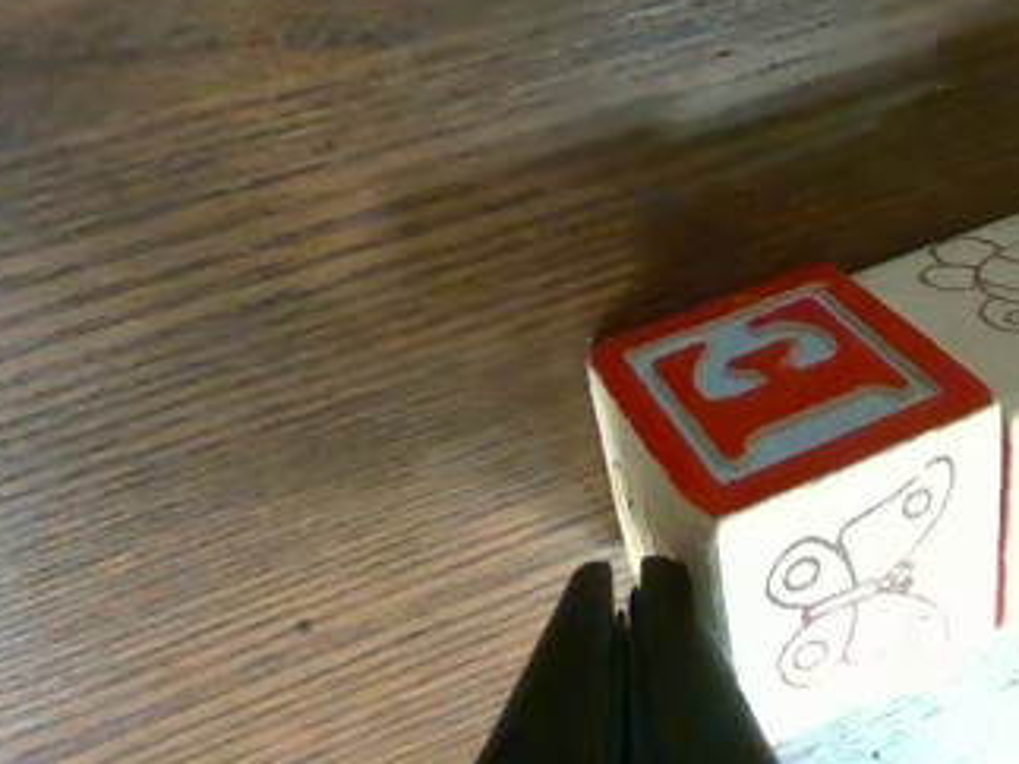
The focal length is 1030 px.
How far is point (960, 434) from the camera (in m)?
0.089
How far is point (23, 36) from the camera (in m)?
0.079
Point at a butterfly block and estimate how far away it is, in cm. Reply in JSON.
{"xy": [799, 427], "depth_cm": 9.1}
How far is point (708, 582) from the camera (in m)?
0.086
